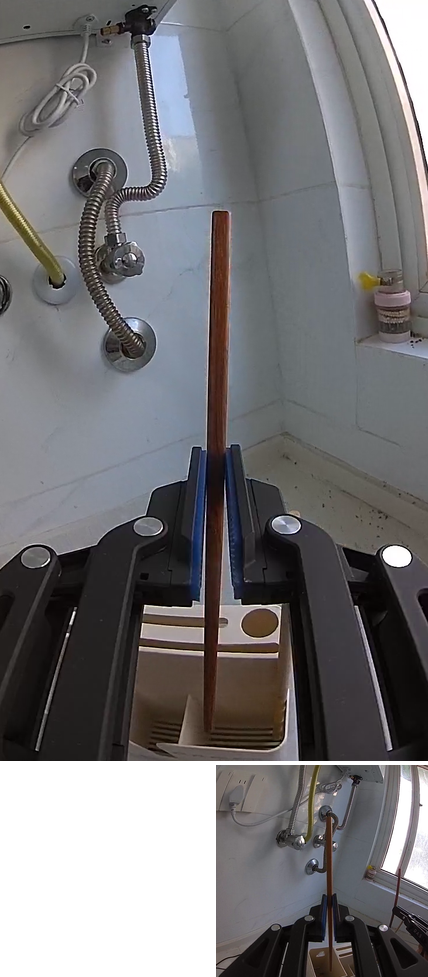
Prompt: What depth would a depth sensor at the camera report for the light brown chopstick located at (x=329, y=863), in m? Leave out the unit.
Response: 0.112

Prompt: Which one is more in the foreground, the spot at (x=319, y=790) or the spot at (x=385, y=918)?
Response: spot at (x=319, y=790)

Prompt: does the yellow hose located at (x=312, y=799) exceed 0.09 m in distance from the camera
Return a boolean.
Response: True

Prompt: Check which of the spot at (x=251, y=887) and the spot at (x=378, y=889) is farther from the camera.
Response: spot at (x=378, y=889)

Prompt: depth check: the spot at (x=319, y=897) vs the spot at (x=291, y=910), which is farther
Response: spot at (x=319, y=897)

Prompt: From this vantage point, how far off is the spot at (x=387, y=826), in m? Leave out the unit.
Response: 0.454

Prompt: Checking: how far is the spot at (x=319, y=897) from the light brown chopstick located at (x=329, y=863), in m? Leave out the unit.
Response: 0.470

